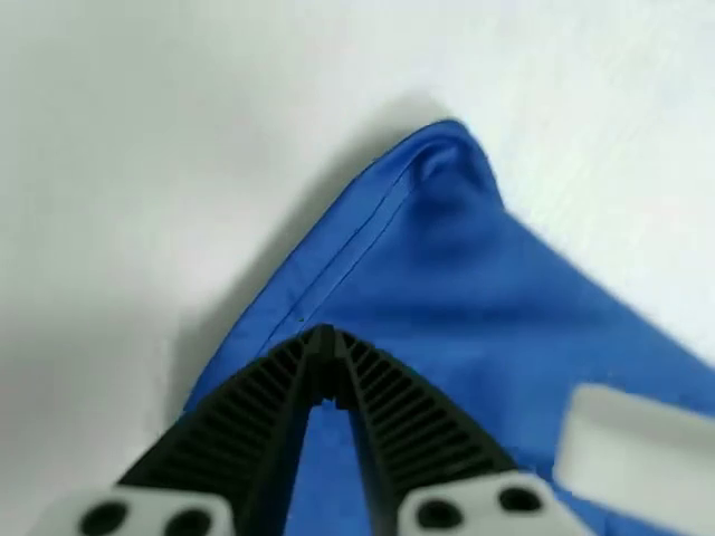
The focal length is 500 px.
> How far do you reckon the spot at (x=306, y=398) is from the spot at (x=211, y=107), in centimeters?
12.3 centimeters
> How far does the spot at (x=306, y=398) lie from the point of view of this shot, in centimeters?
11.6 centimeters
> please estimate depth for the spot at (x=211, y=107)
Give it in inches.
7.4 inches
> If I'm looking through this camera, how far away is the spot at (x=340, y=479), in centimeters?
17.5 centimeters
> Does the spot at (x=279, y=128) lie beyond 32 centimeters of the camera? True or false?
false
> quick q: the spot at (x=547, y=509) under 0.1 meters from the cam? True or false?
true
